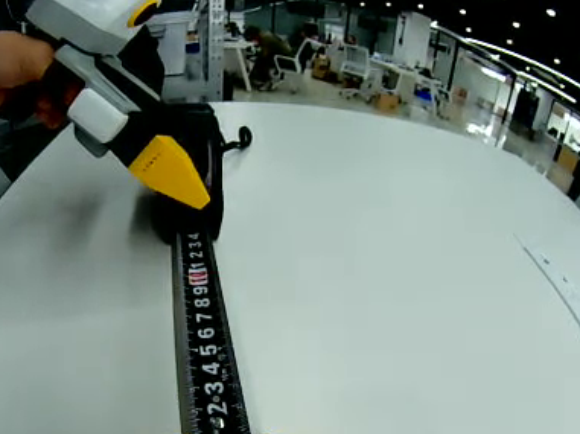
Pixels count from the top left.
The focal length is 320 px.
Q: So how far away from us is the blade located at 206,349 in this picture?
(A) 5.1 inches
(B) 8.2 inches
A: (A) 5.1 inches
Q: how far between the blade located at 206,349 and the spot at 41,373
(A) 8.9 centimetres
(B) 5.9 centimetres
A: (A) 8.9 centimetres
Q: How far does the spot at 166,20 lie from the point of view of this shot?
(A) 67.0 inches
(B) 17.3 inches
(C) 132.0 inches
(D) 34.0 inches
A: (D) 34.0 inches
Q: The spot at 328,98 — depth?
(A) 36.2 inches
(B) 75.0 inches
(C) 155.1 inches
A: (C) 155.1 inches
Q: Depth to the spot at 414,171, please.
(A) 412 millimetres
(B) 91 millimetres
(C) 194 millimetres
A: (A) 412 millimetres
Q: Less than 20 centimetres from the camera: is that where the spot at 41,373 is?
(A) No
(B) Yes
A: (B) Yes
